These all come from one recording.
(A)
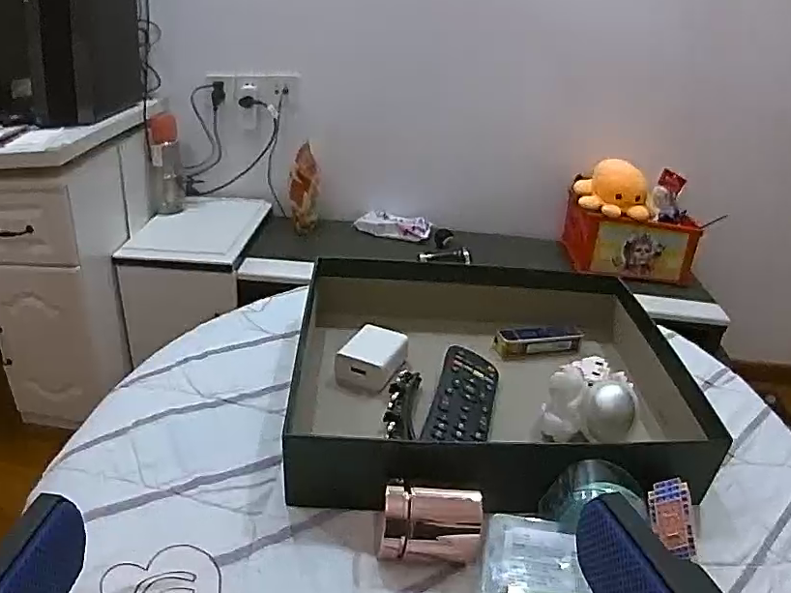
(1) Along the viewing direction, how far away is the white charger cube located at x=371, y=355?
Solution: 44.0 cm
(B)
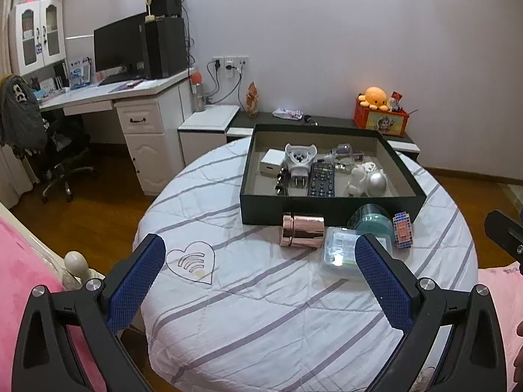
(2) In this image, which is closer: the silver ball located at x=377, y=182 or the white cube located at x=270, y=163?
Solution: the silver ball
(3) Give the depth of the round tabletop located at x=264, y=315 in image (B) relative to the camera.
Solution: 20.7 cm
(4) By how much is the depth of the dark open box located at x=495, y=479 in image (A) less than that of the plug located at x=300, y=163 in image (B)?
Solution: 7.0 cm
